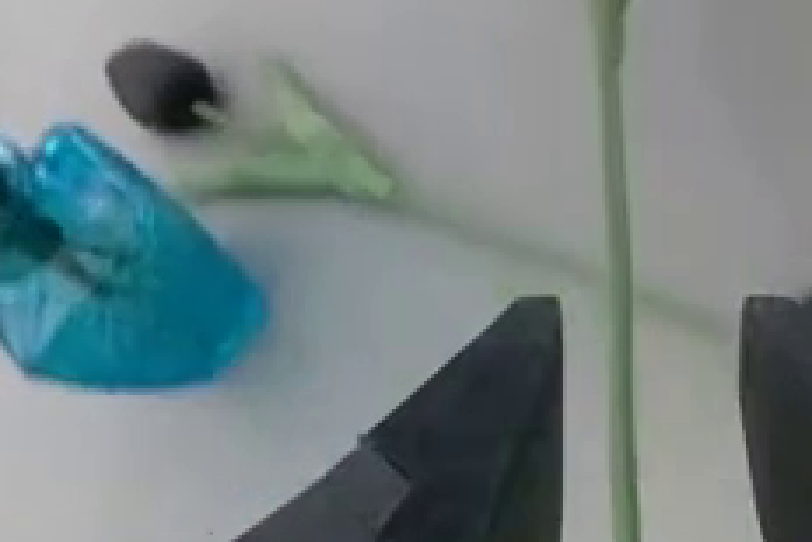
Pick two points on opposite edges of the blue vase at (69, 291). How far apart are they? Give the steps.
Physical size ≈ 6.7 cm
Edge pixels: (10, 351), (166, 195)
Size in the image = √((166 - 10)² + (351 - 195)²) = 221 px
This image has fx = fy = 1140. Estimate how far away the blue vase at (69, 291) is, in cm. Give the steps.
Depth = focal length · physical size / size in the image = 1140 · 6.7 / 221 = 34.6 cm
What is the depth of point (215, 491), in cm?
41.3
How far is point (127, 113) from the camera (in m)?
0.495
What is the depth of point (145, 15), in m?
0.512
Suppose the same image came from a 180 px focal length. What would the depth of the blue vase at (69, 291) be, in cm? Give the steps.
Depth = focal length · physical size / size in the image = 180 · 6.7 / 221 = 5.5 cm
